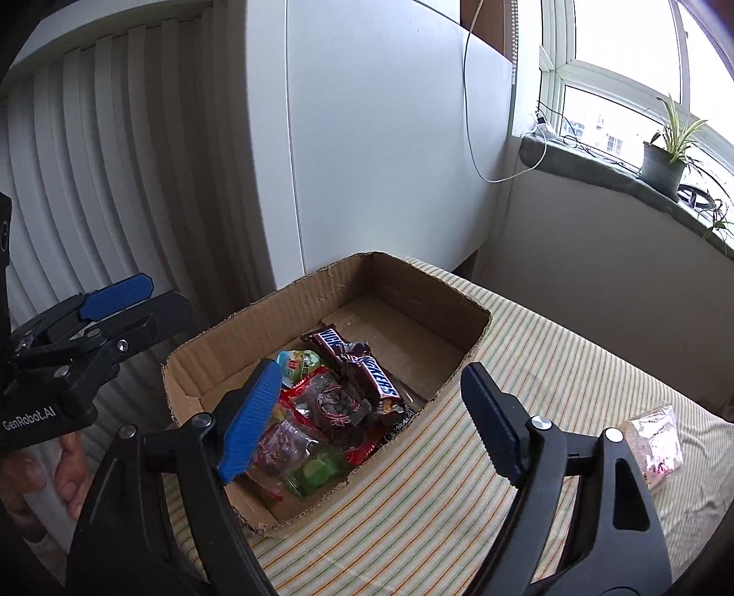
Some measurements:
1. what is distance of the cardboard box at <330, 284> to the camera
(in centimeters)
30.5 cm.
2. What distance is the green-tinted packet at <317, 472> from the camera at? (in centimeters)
17.4 cm.
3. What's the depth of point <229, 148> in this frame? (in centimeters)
20.8 cm.
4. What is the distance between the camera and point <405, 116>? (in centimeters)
29.7 cm.
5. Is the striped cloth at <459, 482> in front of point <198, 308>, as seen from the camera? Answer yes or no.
Yes.
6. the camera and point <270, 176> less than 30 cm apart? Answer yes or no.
Yes.
